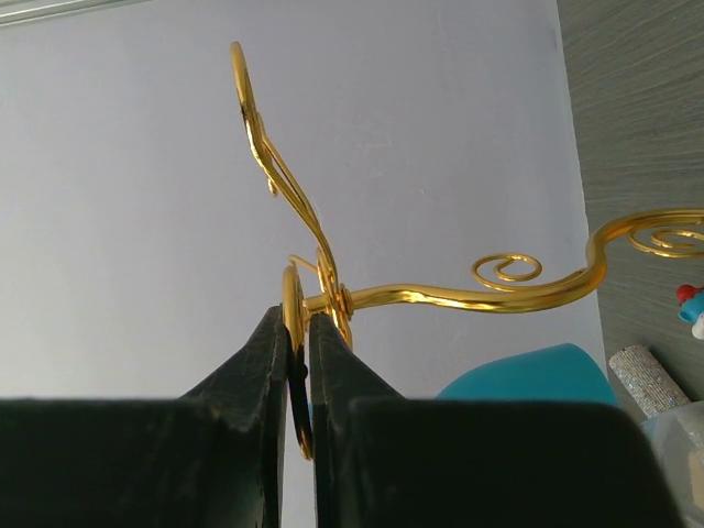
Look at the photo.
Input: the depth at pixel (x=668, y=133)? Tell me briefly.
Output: From the viewpoint of this photo, pixel (x=668, y=133) is 428 mm away.
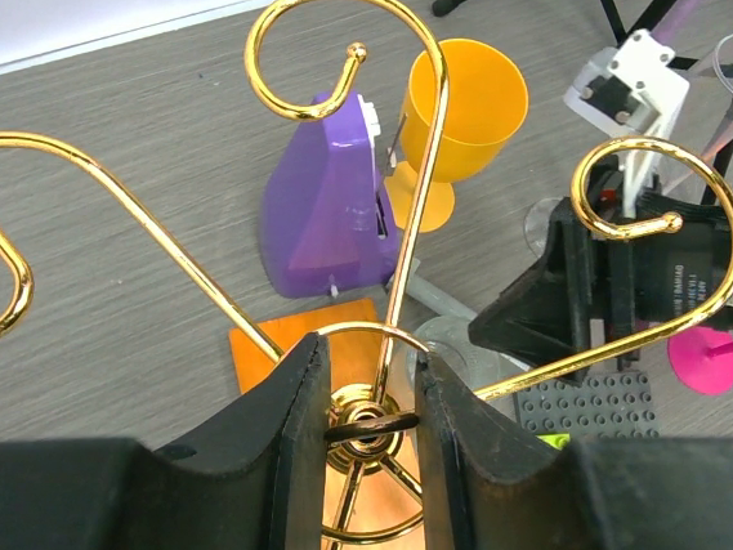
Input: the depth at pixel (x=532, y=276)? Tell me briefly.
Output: From the viewpoint of this photo, pixel (x=532, y=276) is 303 mm away.
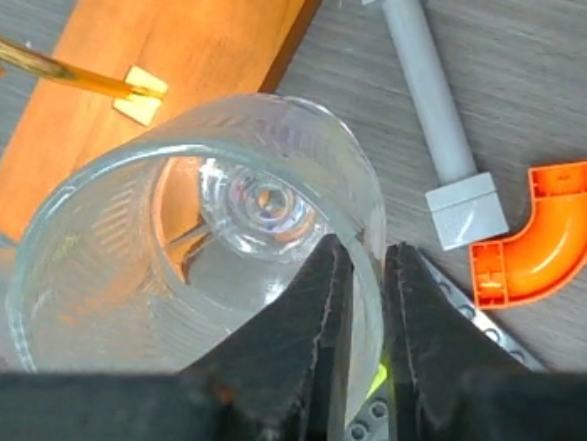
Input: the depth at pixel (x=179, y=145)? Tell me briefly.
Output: From the viewpoint of this photo, pixel (x=179, y=145) is 137 mm away.
